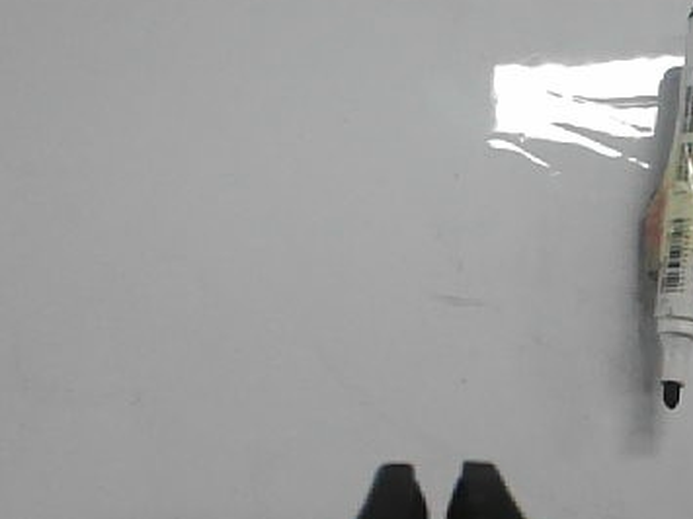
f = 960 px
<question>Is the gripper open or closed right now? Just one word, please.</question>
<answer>Open</answer>
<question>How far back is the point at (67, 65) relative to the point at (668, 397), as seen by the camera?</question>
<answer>7.5 centimeters.</answer>
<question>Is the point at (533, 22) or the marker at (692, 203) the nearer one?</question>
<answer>The marker at (692, 203).</answer>
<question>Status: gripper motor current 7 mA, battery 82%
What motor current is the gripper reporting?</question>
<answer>The gripper motor current is 7 mA.</answer>
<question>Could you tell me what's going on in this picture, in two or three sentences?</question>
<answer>A smooth, pale grey surface fills most of the view, with a bright patch of reflected light near the upper right. A whitish marker with a black tip and a printed label lies along the right edge, partly cut off by the frame. Two dark gripper fingertips poke in at the bottom.</answer>
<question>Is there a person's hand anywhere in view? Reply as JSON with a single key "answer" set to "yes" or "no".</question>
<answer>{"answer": "no"}</answer>
